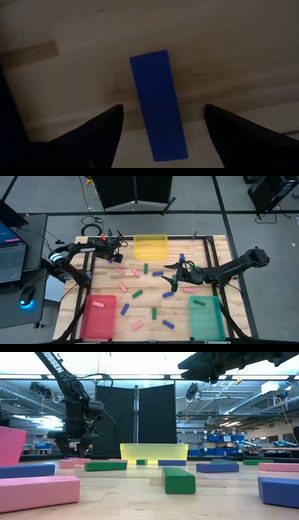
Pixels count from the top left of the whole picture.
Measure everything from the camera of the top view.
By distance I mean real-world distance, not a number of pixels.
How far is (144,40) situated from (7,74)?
124 mm

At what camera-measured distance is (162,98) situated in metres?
0.106

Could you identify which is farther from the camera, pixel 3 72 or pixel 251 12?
pixel 3 72

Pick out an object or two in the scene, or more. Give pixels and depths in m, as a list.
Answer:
- blue block (158,105): 0.107 m

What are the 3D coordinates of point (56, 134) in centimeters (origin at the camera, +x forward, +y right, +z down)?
(13.6, -8.6, 4.5)

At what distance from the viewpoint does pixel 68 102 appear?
13.0 cm

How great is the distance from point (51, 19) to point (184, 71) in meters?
0.113

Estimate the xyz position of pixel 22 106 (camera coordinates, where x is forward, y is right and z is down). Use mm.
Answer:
(135, -115, 19)

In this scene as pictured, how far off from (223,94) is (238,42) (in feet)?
0.127

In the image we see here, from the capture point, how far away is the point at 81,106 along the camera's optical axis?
0.129m

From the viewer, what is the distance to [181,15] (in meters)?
0.108

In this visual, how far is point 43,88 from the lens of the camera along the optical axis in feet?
0.426

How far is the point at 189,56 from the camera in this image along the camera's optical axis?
0.113 m

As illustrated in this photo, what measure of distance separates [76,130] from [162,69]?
6.3 centimetres

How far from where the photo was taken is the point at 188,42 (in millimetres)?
111

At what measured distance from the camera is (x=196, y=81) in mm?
115

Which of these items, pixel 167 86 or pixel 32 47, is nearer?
pixel 167 86
